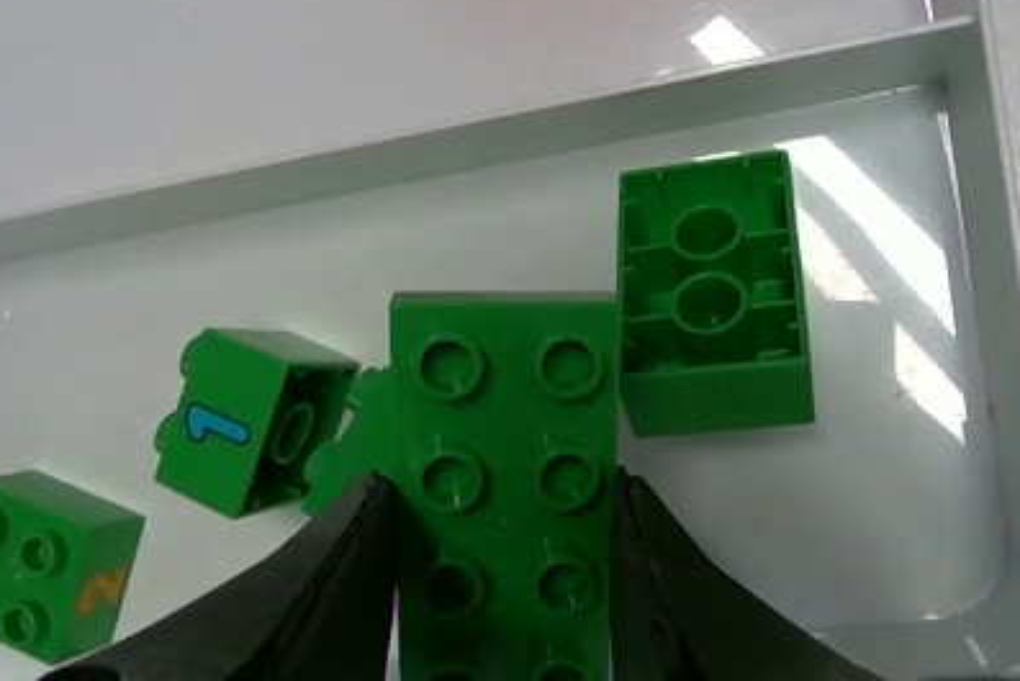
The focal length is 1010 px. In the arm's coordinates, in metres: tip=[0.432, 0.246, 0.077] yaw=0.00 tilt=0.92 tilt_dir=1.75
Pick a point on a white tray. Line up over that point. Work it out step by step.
White tray: at (42, 140)
Spot straight below the gripper: (505, 499)
Gap right in the picture ~ -0.126 m
Gap up in the picture ~ 0.073 m
Picture right, in the arm's axes = (cos(yaw), sin(yaw)) = (cos(0.00), sin(0.00)) = (1.000, 0.000)
Picture up, in the arm's axes = (-sin(yaw), cos(yaw)) = (0.000, 1.000)
Move = gap right * picture right + gap up * picture up = -0.126 * (1.000, 0.000) + 0.073 * (0.000, 1.000) = (-0.126, 0.073) m
Goal = tip + move = (0.432, 0.246) + (-0.126, 0.073) = (0.306, 0.319) m
Length of the move = sqrt((-0.126)**2 + 0.073**2) = 0.146 m
Lined up already (within 0.02 m)? 0.146 >= 0.02, so no
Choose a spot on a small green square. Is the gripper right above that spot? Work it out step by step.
Small green square: at (42, 564)
Spot straight below the gripper: (505, 499)
Gap right in the picture ~ -0.112 m
Gap up in the picture ~ -0.021 m
Picture right, in the arm's axes = (cos(yaw), sin(yaw)) = (cos(0.00), sin(0.00)) = (1.000, 0.000)
Picture up, in the arm's axes = (-sin(yaw), cos(yaw)) = (0.000, 1.000)
Move = gap right * picture right + gap up * picture up = -0.112 * (1.000, 0.000) + (-0.021) * (0.000, 1.000) = (-0.112, -0.021) m
Goal = tip + move = (0.432, 0.246) + (-0.112, -0.021) = (0.320, 0.225) m
Length of the move = sqrt((-0.112)**2 + (-0.021)**2) = 0.114 m
Lined up (within 0.02 m)? 0.114 >= 0.02, so no
